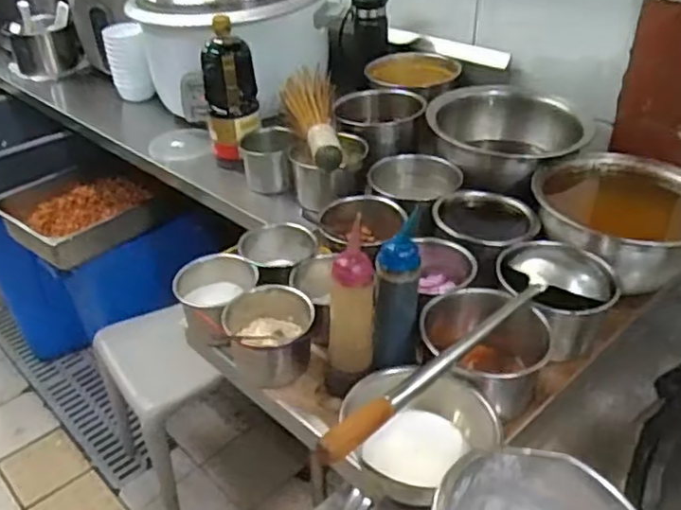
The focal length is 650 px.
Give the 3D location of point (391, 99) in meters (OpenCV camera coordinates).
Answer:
(0.099, -0.305, 1.292)

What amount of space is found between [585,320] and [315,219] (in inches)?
16.99

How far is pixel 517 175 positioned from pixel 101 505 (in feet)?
4.41

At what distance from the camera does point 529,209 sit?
1.04 metres

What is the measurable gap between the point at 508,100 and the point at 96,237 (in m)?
0.99

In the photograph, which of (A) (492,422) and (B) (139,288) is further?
(B) (139,288)

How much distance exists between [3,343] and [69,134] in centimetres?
91.1

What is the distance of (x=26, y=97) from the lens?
187.5cm

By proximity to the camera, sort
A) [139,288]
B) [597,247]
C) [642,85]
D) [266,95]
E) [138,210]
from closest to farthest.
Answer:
[597,247] < [642,85] < [266,95] < [138,210] < [139,288]

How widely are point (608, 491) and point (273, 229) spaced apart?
671mm

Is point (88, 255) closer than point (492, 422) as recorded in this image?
No

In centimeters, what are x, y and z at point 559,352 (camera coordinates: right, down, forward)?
(30.6, 13.7, 93.5)

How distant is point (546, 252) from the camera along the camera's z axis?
36.55 inches

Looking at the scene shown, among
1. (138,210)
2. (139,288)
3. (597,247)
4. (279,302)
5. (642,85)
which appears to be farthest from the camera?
(139,288)

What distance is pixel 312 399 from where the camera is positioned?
0.86 metres

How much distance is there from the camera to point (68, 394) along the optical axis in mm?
2043

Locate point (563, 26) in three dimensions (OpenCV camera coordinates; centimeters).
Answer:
(43.4, -44.9, 131.0)

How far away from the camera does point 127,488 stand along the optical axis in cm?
173.1

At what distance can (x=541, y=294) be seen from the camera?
863 millimetres

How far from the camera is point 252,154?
125.1 centimetres

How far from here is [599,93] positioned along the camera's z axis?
51.40 inches

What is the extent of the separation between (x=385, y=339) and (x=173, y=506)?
976 millimetres

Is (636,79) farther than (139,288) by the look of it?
No
